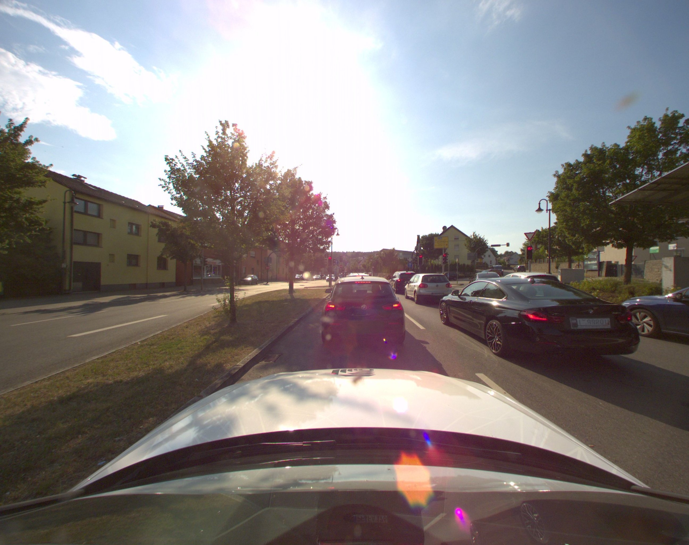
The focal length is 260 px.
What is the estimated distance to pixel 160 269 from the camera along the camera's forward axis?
2611cm

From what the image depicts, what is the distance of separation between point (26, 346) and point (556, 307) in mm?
10440

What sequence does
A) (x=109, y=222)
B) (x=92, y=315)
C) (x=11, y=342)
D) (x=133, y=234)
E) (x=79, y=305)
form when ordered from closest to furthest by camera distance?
(x=11, y=342)
(x=92, y=315)
(x=79, y=305)
(x=109, y=222)
(x=133, y=234)

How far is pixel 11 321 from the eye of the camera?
8879 millimetres

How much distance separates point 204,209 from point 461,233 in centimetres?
7029

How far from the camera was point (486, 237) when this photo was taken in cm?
5799

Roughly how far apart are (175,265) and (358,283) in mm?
29657

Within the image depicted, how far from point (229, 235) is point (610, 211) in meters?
17.0

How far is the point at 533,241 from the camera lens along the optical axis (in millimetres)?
25237

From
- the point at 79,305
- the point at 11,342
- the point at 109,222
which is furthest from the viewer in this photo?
the point at 109,222

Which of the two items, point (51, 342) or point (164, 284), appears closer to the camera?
point (51, 342)

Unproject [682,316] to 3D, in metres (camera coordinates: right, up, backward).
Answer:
(6.61, -0.88, -5.11)

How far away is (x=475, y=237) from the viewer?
57.7 metres

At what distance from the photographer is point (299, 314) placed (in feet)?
29.0

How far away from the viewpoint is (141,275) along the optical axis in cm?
2359

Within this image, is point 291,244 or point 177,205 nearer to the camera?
point 177,205

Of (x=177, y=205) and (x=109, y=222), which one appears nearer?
(x=177, y=205)

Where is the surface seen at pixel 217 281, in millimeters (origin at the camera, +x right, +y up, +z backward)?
(-18967, -1550, -37034)

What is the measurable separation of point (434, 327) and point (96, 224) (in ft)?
82.0

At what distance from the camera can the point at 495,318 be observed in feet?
15.6

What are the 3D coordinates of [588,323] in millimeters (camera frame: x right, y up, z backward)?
(3578, -780, -3863)

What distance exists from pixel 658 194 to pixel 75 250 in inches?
1253

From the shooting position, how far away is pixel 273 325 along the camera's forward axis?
6.89 m
